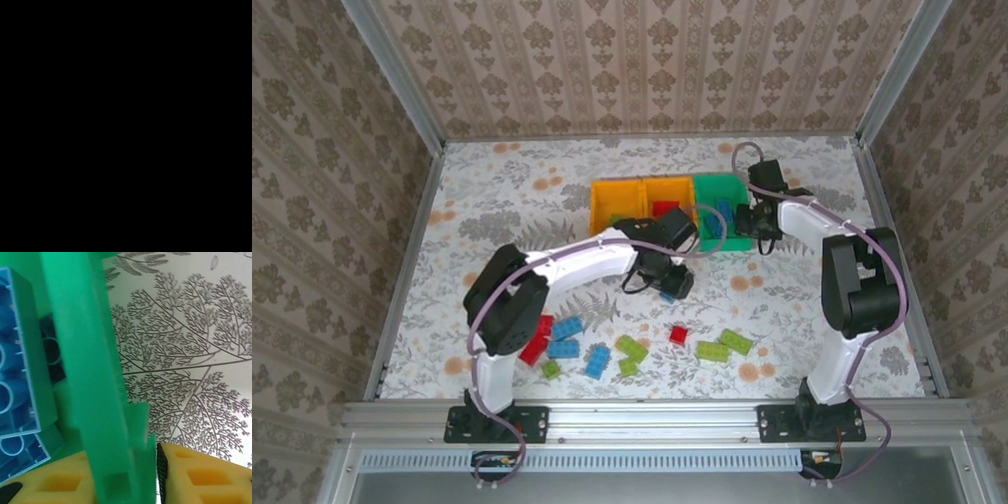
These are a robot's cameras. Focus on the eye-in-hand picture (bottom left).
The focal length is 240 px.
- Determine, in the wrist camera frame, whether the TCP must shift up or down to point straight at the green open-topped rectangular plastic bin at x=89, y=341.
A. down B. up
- B
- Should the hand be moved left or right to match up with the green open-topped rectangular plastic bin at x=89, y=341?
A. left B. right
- A
